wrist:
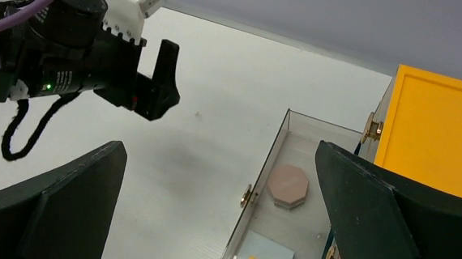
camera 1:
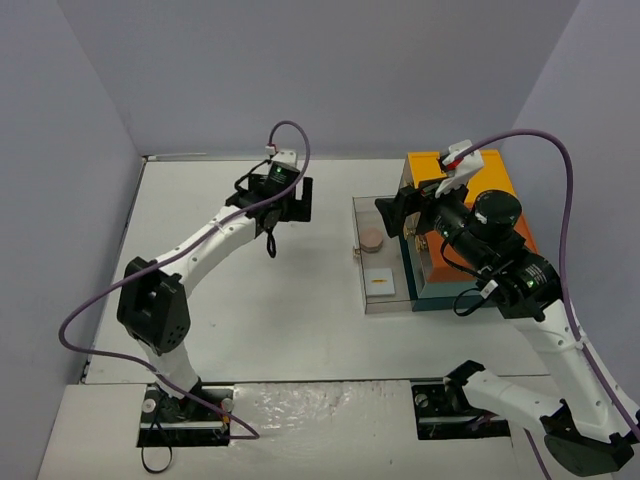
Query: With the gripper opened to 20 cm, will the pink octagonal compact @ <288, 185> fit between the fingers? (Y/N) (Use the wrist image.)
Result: Y.
